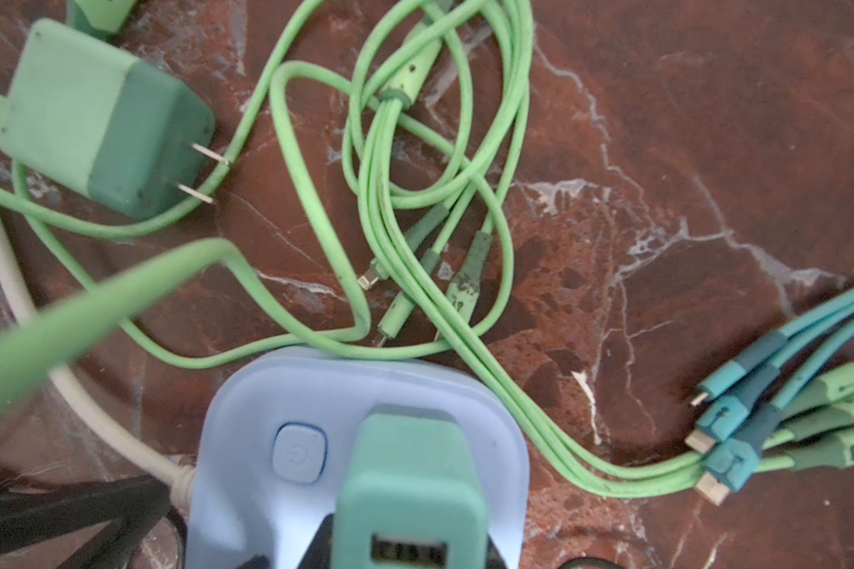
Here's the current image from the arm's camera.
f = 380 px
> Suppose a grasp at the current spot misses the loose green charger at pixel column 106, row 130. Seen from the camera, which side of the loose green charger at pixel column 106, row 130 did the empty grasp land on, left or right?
right
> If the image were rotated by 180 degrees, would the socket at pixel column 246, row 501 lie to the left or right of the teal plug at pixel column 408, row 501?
right
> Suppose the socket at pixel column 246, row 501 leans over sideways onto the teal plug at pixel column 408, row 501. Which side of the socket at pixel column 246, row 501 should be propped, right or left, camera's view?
right
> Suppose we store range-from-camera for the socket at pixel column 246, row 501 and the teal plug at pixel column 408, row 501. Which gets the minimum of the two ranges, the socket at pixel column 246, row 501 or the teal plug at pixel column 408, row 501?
the teal plug
